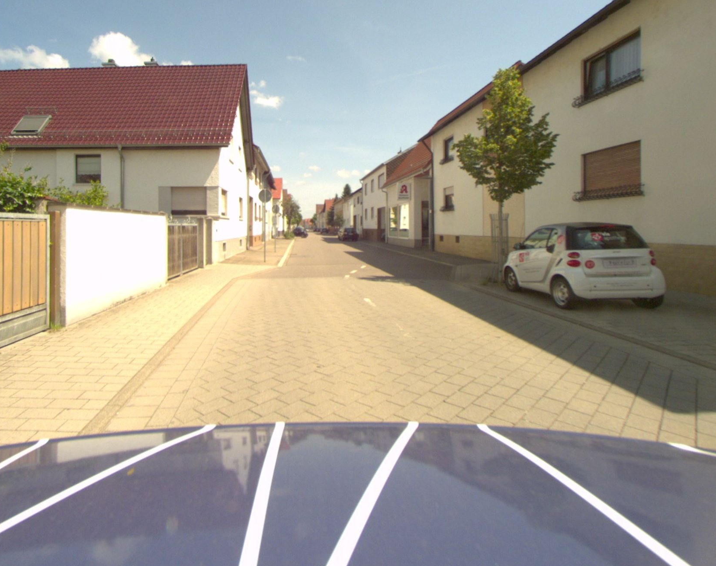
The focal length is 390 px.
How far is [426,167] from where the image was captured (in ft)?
80.4

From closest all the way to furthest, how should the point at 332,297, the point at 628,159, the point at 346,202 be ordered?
1. the point at 332,297
2. the point at 628,159
3. the point at 346,202

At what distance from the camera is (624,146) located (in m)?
11.2

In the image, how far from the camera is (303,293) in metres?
9.26

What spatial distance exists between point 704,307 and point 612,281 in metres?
2.25

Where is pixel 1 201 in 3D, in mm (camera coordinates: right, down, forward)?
(-4869, -1055, 4457)

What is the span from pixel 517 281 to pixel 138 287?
27.4 ft

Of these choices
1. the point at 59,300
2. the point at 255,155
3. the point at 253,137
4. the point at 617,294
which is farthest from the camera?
the point at 255,155

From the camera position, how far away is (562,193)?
1359 centimetres

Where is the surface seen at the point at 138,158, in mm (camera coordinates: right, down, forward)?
(-9184, -5095, 14512)

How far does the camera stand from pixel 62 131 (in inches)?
557

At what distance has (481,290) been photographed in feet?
34.8

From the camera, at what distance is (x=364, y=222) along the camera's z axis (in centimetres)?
4959

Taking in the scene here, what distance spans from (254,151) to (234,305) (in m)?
17.5

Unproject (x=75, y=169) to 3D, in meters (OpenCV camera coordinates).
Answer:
(-11.89, -4.64, 14.20)

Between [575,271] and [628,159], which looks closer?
[575,271]

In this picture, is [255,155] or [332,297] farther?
[255,155]

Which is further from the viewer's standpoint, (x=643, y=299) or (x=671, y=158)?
(x=671, y=158)

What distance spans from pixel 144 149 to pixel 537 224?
15.1 m

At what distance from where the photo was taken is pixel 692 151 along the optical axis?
9506 millimetres

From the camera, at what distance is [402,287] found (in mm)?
10495

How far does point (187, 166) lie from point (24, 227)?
11.6m

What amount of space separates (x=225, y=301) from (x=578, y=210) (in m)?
10.6
